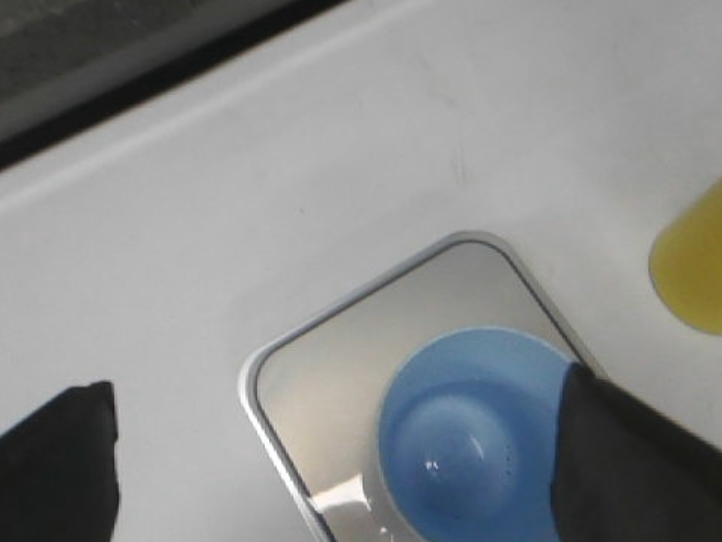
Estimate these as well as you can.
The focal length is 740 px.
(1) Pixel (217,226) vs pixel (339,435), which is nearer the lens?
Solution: It's pixel (339,435).
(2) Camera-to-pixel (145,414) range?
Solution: The camera is 352 mm from pixel (145,414).
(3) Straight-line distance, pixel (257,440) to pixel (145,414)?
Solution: Close to 56 mm.
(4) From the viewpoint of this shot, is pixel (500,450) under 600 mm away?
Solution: Yes
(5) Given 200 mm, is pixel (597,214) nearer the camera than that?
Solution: No
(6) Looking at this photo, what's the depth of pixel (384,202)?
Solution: 392 mm or so.
